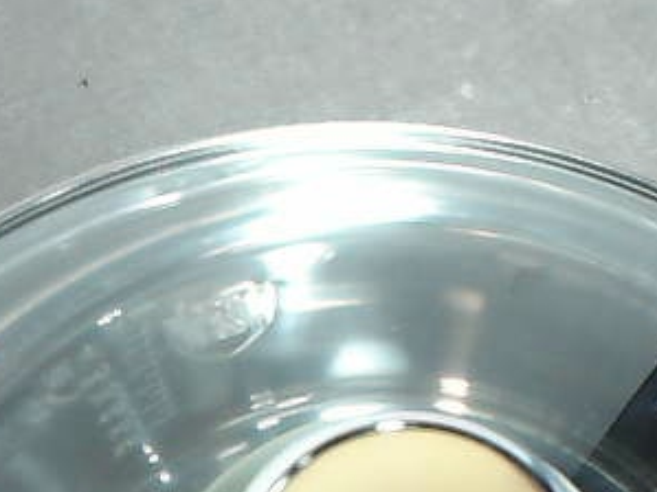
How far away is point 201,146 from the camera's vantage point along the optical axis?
0.732 feet

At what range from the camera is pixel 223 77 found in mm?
432

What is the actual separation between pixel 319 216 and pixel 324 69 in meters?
0.220

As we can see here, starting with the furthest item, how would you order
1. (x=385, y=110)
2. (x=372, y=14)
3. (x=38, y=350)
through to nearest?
(x=372, y=14), (x=385, y=110), (x=38, y=350)

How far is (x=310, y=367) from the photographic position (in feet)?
0.790

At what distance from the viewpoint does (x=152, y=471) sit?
23.9cm

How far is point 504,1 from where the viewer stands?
1.506 feet

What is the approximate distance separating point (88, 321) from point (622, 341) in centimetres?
11.8

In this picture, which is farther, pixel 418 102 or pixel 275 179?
pixel 418 102

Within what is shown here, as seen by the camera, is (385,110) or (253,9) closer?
(385,110)

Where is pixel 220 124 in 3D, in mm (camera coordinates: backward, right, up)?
(-417, -43, 49)

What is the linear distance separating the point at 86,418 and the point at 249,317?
0.139 feet

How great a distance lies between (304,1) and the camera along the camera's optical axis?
1.507ft

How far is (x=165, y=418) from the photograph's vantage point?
9.31 inches

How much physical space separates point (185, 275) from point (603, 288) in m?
0.093

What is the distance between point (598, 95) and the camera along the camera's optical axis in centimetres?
42.5

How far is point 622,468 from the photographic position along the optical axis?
0.750 ft

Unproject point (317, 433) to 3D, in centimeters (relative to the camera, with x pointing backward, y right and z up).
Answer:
(-10.9, -0.1, -2.1)

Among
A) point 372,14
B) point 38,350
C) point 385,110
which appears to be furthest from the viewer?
point 372,14

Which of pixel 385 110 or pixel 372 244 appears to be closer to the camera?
pixel 372 244

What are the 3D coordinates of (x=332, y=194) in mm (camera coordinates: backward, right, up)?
(-226, 1, 11)

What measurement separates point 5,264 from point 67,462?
0.048m

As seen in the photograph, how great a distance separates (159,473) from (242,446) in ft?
0.068
